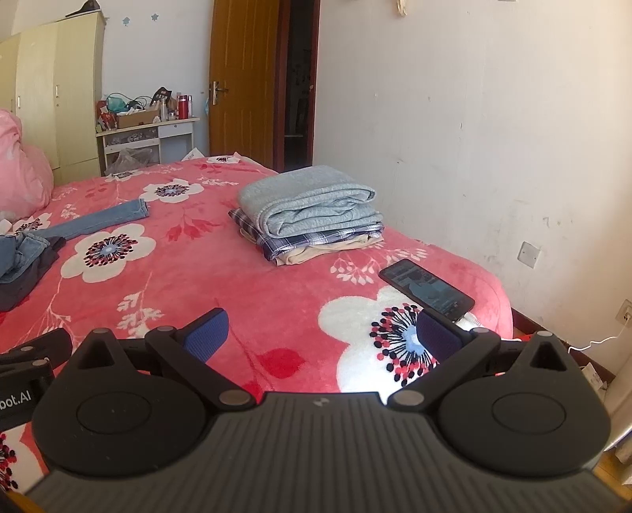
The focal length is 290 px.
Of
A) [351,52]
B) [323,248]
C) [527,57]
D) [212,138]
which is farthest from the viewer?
[212,138]

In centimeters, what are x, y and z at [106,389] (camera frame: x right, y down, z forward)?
(-5.1, 3.3, 5.0)

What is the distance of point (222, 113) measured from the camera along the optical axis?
2.346m

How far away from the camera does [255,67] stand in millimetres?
2419

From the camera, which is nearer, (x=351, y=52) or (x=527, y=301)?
(x=527, y=301)

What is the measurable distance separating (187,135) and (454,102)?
7.089 ft

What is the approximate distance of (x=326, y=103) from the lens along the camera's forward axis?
203.8 centimetres

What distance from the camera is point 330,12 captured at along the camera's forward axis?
1.644 meters

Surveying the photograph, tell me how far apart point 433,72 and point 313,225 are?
120.3 cm

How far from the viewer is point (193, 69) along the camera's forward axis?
2.224m

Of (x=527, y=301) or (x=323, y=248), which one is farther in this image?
(x=527, y=301)

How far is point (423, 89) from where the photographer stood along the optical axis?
4.199 feet

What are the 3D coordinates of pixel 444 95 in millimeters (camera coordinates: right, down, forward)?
(577, -742, 1189)

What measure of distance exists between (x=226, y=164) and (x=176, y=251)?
825 mm

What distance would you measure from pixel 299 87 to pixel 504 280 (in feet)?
9.588

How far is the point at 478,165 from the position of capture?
1.175 m

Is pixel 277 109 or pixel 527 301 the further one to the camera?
pixel 277 109

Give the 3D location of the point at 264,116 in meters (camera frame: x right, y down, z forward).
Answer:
(-0.607, -1.372, 2.770)

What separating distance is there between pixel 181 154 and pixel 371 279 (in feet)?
7.959

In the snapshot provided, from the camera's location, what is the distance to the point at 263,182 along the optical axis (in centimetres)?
63.0

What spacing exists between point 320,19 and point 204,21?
1220 mm

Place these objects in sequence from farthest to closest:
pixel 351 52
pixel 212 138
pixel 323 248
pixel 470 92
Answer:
pixel 212 138 → pixel 351 52 → pixel 470 92 → pixel 323 248

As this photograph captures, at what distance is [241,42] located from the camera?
7.085 feet
